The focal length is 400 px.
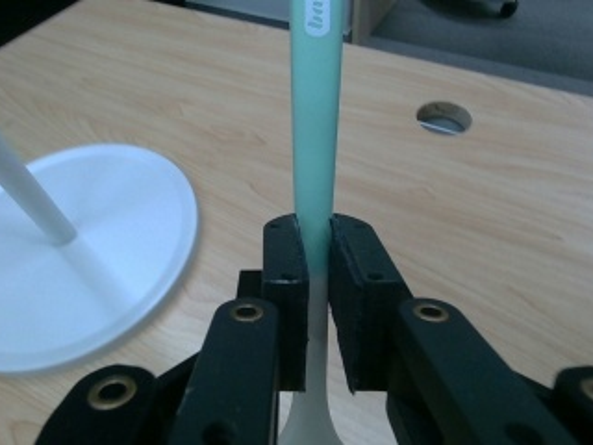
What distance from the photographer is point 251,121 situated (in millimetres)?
393

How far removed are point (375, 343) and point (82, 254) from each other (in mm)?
276

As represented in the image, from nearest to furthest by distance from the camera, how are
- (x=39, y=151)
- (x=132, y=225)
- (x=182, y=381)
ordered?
(x=182, y=381) → (x=132, y=225) → (x=39, y=151)

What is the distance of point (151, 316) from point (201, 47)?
1.144 ft

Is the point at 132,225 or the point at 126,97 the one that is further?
the point at 126,97

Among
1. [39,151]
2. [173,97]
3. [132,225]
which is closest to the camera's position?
[132,225]

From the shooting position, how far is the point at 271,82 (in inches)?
16.96

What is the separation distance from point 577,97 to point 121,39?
20.31 inches

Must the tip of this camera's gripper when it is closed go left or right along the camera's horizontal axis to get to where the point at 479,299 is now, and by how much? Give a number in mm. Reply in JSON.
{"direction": "right", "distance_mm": 116}

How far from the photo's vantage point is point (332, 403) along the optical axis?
0.23m

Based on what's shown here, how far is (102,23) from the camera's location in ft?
1.76

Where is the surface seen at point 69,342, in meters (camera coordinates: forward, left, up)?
(0.253, 0.147, -0.077)

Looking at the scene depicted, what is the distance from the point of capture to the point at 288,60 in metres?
0.45

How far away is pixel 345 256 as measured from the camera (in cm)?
8.6

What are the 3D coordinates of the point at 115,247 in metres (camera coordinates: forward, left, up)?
(0.295, 0.135, -0.019)

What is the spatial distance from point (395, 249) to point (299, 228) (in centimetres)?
21.1

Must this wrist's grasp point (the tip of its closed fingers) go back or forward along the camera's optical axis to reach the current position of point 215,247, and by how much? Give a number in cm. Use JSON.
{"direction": "forward", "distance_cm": 19.1}

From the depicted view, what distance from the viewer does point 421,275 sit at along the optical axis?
0.928 feet

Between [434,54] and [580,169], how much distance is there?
1.37m

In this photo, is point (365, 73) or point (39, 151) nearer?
point (39, 151)

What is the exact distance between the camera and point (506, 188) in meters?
0.33

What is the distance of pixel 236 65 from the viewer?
0.45 metres

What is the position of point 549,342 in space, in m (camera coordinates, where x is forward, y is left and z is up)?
(0.252, -0.154, -0.073)

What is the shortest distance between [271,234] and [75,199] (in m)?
0.29

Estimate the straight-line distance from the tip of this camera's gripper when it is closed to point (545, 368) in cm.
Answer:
20.9

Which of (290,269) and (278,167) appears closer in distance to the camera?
(290,269)

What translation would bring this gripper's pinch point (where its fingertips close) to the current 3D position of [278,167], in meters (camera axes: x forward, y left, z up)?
(0.240, 0.020, 0.054)
